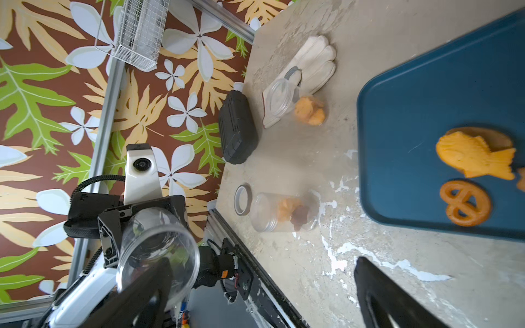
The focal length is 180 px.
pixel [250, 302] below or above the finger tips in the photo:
below
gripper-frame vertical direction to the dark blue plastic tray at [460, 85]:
up
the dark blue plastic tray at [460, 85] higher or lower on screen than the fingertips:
higher
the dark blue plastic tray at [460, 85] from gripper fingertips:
31.3 cm
